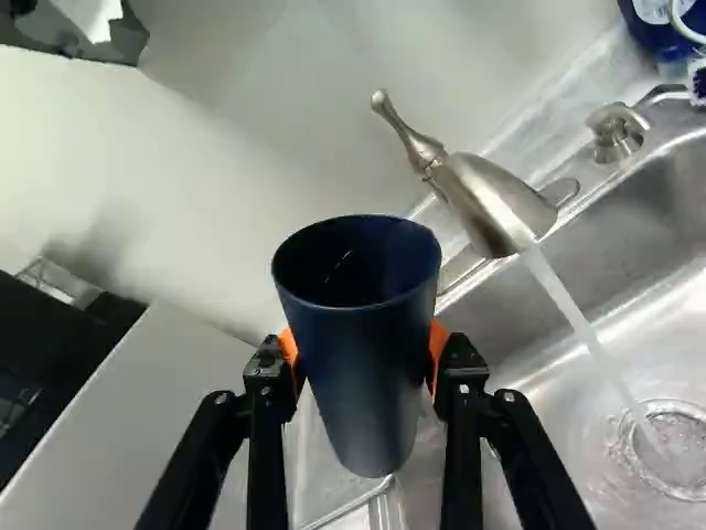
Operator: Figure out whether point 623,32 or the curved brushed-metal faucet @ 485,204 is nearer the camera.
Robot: the curved brushed-metal faucet @ 485,204
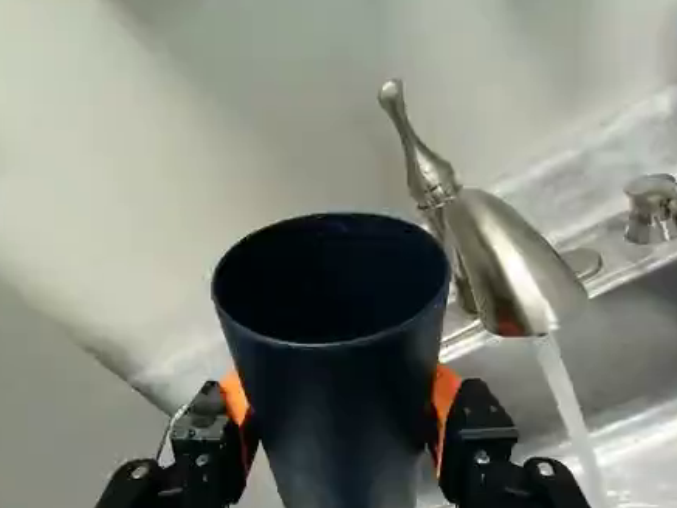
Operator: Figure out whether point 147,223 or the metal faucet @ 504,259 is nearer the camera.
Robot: the metal faucet @ 504,259
